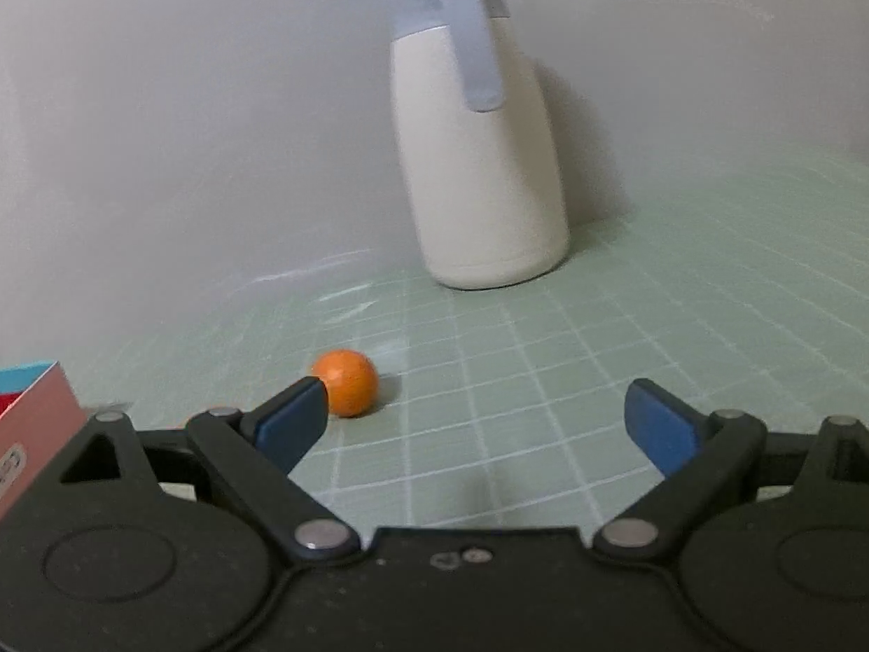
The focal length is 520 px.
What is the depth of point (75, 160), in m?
0.458
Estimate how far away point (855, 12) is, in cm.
49.1
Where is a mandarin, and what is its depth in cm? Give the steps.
Location: (346, 383)
Opposite edges: (333, 350), (364, 415)
Size in the image = sqrt((364 - 333)^2 + (415 - 350)^2) = 72 px
Actual size ≈ 3.9 cm
Distance = focal length * actual size / size in the image = 520 * 3.9 / 72 = 28.2 cm
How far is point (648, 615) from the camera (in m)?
0.043
